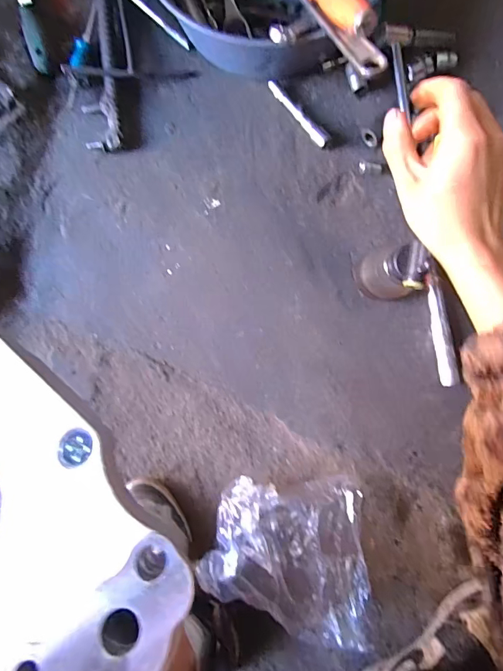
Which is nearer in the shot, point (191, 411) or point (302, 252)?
point (302, 252)

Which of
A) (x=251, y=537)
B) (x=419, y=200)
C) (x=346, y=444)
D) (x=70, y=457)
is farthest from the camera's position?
(x=346, y=444)

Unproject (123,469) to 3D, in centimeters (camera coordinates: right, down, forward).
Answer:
(-18.9, 19.7, 62.7)

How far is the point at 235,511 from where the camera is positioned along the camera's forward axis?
556mm

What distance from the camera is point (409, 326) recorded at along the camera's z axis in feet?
1.874

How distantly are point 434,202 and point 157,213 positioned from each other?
15.68 inches

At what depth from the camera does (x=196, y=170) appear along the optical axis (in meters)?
0.580

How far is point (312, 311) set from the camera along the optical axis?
1.871 feet

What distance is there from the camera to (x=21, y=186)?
595mm

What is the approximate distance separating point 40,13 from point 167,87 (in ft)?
0.724

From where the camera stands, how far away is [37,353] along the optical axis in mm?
664

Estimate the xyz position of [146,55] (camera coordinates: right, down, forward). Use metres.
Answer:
(-0.154, -0.409, 0.581)

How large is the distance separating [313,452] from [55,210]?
20.59 inches

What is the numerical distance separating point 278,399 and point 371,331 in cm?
16.4

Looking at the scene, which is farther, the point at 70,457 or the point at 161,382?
the point at 161,382

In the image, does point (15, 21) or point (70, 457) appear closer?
point (70, 457)

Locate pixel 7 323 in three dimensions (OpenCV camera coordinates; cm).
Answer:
(-38.5, -1.9, 65.6)

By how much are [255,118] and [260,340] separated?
1.047ft

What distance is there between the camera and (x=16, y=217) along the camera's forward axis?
0.601 meters

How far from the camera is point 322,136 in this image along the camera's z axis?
56.0 centimetres

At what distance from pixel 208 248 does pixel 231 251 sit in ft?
0.109

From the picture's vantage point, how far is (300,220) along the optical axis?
57.0 cm

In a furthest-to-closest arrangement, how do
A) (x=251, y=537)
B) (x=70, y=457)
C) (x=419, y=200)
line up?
(x=251, y=537) > (x=419, y=200) > (x=70, y=457)
